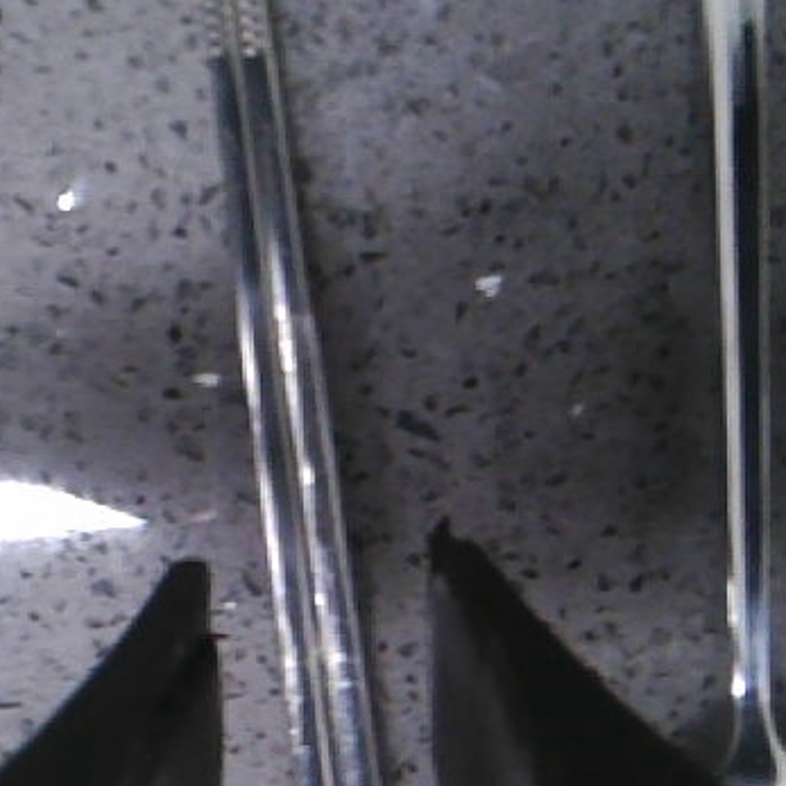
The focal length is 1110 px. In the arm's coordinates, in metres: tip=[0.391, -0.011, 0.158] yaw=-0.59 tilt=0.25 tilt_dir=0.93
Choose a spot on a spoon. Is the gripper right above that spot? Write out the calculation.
Spoon: pixel (766, 775)
Going straight down, the gripper lands at: (324, 521)
Error right in the picture ≈ 0.063 m
Error up in the picture ≈ -0.040 m
Picture right, in the arm's axes = (cos(yaw), sin(yaw)) = (cos(-0.59), sin(-0.59)) = (0.831, -0.556)
Picture up, in the arm's axes = (-sin(yaw), cos(yaw)) = (0.556, 0.831)
Move = error right * picture right + error up * picture up = 0.063 * (0.831, -0.556) + (-0.040) * (0.556, 0.831) = (0.030, -0.068) m
New position = tip + move = (0.391, -0.011) + (0.030, -0.068) = (0.421, -0.079) m
Length of the move = sqrt(0.030^2 + (-0.068)^2) = 0.074 m
Lined up (within 0.02 m)? 0.074 >= 0.02, so no
